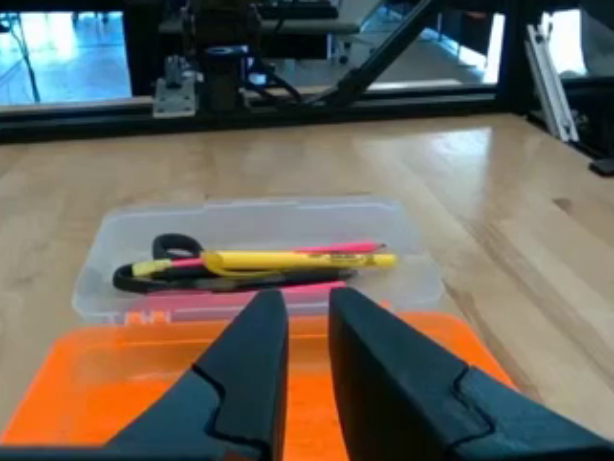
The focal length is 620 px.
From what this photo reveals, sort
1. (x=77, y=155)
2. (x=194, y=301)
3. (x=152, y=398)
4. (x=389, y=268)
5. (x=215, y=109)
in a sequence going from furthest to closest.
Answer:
(x=215, y=109), (x=77, y=155), (x=389, y=268), (x=194, y=301), (x=152, y=398)

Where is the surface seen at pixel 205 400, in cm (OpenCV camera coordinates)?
(-1.1, 1.8, 6.6)

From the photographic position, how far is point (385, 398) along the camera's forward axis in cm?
7.7

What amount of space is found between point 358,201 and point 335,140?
235 millimetres

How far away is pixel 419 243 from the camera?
0.454m

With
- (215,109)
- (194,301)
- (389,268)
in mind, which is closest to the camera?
(194,301)

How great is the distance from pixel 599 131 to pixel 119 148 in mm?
587

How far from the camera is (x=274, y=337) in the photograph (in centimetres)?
8.4

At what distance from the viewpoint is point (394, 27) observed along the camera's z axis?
2.384ft

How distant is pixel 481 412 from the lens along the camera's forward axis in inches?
2.57

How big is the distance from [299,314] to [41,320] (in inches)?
6.72

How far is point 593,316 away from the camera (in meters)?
0.402

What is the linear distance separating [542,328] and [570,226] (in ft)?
0.491

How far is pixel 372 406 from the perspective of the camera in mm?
82

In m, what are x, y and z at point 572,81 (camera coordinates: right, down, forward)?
(0.330, -0.188, 0.801)

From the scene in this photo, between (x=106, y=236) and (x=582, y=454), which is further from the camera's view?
(x=106, y=236)

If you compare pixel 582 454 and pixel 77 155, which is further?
pixel 77 155

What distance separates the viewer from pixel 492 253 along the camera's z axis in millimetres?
471

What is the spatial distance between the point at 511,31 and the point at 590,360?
0.493 meters

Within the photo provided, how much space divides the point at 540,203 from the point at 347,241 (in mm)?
191

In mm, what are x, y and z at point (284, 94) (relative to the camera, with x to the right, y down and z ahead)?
(-31, -171, 772)

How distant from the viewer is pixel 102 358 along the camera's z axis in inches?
12.93

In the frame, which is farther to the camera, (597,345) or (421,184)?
(421,184)
